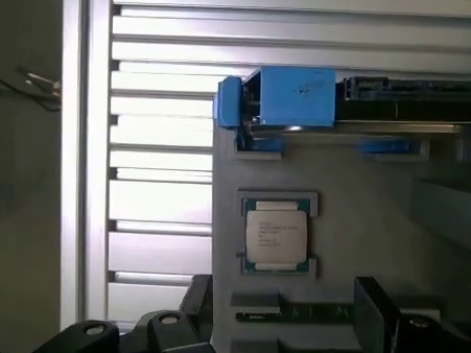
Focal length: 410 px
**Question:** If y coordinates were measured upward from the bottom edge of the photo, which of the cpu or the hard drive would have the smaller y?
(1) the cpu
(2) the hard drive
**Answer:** 1

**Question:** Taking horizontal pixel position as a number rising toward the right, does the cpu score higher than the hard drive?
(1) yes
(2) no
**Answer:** 2

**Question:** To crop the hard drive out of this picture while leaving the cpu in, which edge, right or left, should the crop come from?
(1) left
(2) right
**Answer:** 2

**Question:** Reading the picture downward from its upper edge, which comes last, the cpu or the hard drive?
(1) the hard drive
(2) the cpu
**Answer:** 2

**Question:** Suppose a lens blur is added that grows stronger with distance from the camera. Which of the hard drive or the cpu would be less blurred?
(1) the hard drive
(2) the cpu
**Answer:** 1

